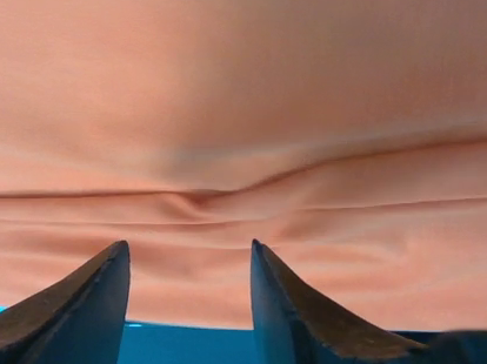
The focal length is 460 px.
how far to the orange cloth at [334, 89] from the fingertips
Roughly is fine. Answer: Approximately 7 cm.
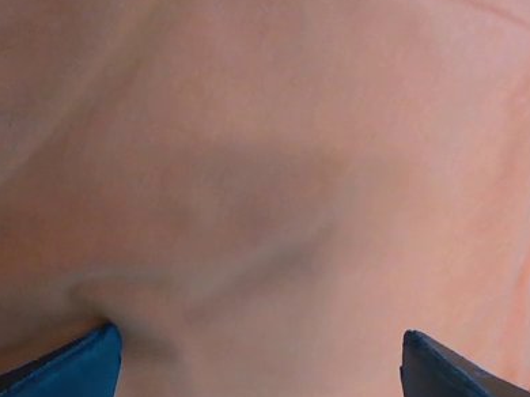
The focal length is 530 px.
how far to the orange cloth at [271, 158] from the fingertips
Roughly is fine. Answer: Approximately 5 cm.
